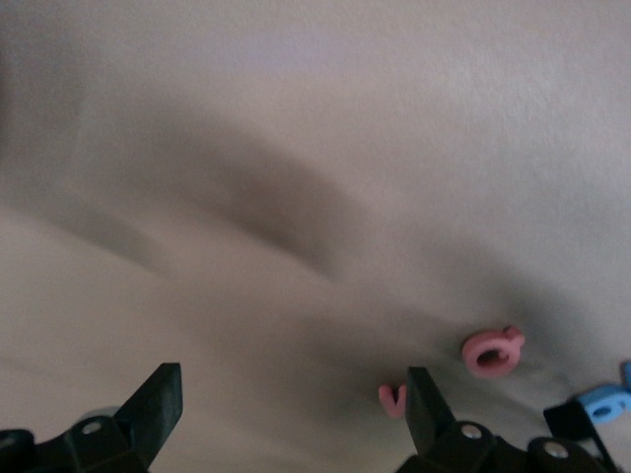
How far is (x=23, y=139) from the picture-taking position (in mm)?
178

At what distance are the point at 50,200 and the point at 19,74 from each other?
0.06m

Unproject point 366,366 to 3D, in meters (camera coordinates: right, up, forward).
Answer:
(0.031, -0.081, 0.246)

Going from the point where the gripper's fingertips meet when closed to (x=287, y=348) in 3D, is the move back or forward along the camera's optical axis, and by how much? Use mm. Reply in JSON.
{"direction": "forward", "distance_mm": 75}

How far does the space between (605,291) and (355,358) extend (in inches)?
5.85

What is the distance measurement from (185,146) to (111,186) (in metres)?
0.05

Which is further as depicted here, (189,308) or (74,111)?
(189,308)

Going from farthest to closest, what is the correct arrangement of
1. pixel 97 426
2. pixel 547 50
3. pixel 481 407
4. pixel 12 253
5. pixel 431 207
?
pixel 481 407
pixel 12 253
pixel 431 207
pixel 547 50
pixel 97 426

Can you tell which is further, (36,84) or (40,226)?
(40,226)

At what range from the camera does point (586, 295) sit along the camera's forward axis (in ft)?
0.70

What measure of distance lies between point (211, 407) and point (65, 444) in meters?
0.18

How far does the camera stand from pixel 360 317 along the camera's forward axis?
226mm

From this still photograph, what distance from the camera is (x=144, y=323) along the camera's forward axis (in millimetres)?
233

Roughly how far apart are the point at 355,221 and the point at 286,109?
6.4 cm

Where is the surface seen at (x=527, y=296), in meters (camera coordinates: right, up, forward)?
(0.119, -0.031, 0.215)

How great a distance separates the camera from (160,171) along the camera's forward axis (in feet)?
0.60

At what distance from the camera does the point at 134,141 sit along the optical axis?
0.581 feet

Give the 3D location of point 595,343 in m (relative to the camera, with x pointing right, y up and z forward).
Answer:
(0.169, -0.063, 0.232)

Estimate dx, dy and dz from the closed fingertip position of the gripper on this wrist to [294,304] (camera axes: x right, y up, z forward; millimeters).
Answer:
(-4, 25, 58)

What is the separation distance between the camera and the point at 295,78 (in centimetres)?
16.2

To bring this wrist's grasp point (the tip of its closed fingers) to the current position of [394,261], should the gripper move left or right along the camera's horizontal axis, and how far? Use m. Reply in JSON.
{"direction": "right", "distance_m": 0.051}

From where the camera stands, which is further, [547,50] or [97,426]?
[547,50]

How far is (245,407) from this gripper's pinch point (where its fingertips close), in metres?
0.13

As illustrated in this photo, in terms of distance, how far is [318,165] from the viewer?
18.1 cm

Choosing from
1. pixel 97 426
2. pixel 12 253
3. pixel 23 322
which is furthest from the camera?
pixel 23 322

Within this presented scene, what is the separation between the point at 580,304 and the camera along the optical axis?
0.712 feet

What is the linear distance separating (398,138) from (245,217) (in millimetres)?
84
